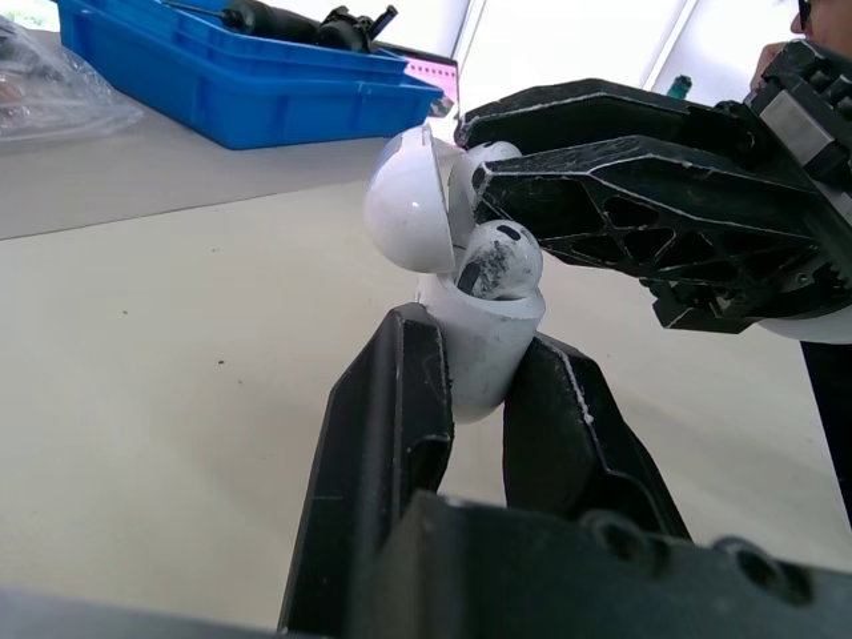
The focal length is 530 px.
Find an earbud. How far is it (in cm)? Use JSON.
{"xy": [501, 269], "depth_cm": 7.9}
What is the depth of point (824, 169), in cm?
10.2
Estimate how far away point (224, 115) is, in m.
0.409
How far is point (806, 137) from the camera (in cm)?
10.6
